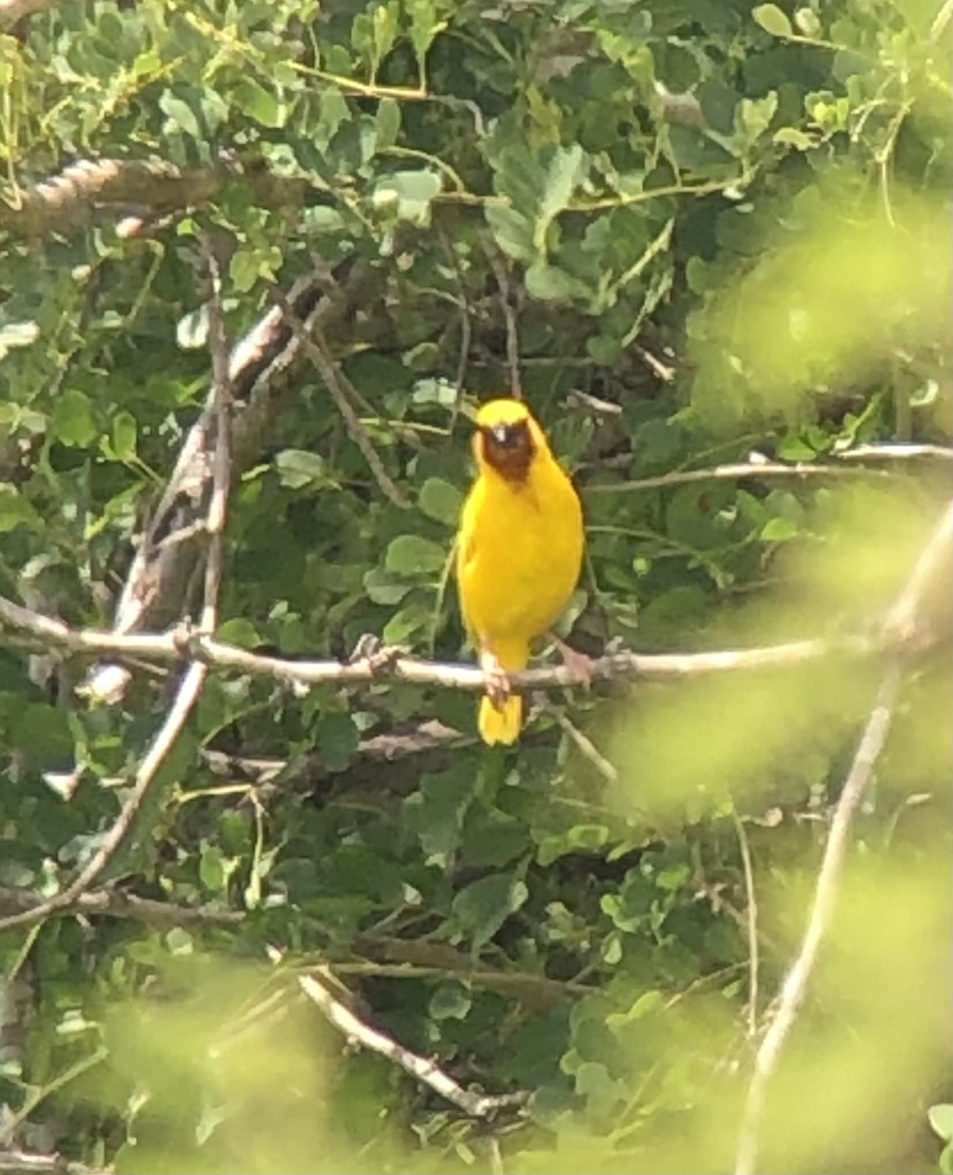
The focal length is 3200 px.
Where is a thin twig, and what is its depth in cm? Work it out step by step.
Position in the image: (735, 475)
Edges: (587, 487), (885, 470)
Size in pixels = √((885 − 587)² + (487 − 470)²) = 298 px
Real size ≈ 11.7 cm
Distance from the camera = focal length × real size / size in pixels = 3200 × 11.7 / 298 = 125.6 cm
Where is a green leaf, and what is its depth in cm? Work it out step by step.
Position in the image: (558, 188)
Edges: (535, 246), (575, 143)
Size in pixels = √((575 − 535)² + (246 − 143)²) = 110 px
Real size ≈ 4.1 cm
Distance from the camera = focal length × real size / size in pixels = 3200 × 4.1 / 110 = 119.3 cm
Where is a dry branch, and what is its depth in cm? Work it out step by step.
Position in the image: (195, 460)
Edges: (89, 693), (342, 266)
Size in pixels = √((342 − 89)² + (693 − 266)²) = 496 px
Real size ≈ 21.8 cm
Distance from the camera = focal length × real size / size in pixels = 3200 × 21.8 / 496 = 140.6 cm
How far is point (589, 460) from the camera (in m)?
1.411
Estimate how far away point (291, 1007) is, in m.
1.390
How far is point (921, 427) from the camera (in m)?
1.242
